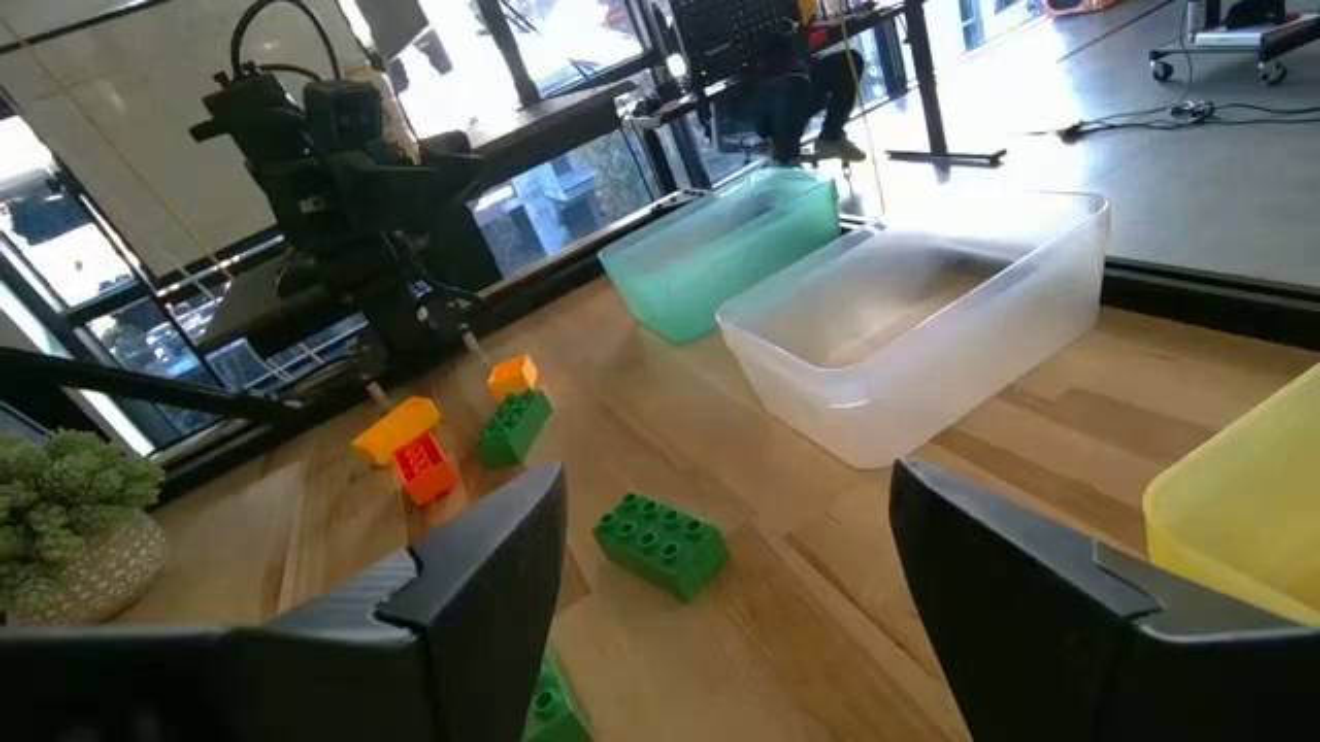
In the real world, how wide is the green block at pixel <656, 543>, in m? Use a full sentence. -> The width across the green block at pixel <656, 543> works out to 0.033 m.
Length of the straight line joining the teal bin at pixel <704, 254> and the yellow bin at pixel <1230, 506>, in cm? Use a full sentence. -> Taking depth into account, the teal bin at pixel <704, 254> and the yellow bin at pixel <1230, 506> are 36.7 cm apart.
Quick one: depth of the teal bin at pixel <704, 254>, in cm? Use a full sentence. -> The distance between the lens and the teal bin at pixel <704, 254> is 51.0 cm.
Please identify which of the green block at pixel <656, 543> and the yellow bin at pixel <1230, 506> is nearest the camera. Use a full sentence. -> Weighing the green block at pixel <656, 543> against the yellow bin at pixel <1230, 506> for camera distance, the nearer is the yellow bin.
